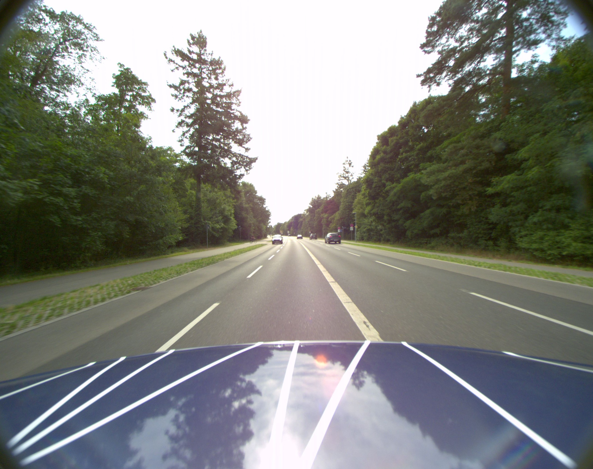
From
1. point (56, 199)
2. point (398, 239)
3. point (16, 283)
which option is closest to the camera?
point (16, 283)

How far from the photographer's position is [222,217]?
3203 cm

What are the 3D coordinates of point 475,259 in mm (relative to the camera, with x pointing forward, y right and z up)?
(12523, 10728, -1367)

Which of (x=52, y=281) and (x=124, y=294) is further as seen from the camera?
(x=52, y=281)

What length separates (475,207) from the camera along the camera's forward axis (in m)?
14.9

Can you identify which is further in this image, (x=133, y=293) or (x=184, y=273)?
(x=184, y=273)

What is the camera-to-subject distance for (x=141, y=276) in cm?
946

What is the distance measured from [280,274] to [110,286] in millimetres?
6075

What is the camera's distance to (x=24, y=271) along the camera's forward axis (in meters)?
11.0

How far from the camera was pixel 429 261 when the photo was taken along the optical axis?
11.1 meters

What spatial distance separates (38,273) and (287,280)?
1203 centimetres

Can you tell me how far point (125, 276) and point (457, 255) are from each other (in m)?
19.9

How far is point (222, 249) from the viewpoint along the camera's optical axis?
2648 centimetres

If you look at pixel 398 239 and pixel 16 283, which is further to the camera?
pixel 398 239

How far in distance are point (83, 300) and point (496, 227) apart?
22.0 m

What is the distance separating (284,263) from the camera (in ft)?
41.0

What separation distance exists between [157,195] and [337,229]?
53135mm

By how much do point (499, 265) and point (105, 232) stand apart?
67.4ft

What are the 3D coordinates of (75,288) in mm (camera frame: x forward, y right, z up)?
(7352, -7856, -1819)

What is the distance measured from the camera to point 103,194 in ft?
40.0

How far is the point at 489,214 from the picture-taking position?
14.5 m

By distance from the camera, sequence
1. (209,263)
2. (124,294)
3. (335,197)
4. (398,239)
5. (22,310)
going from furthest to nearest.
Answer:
(335,197), (398,239), (209,263), (124,294), (22,310)

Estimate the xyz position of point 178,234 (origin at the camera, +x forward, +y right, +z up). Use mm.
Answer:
(21714, -12477, 223)
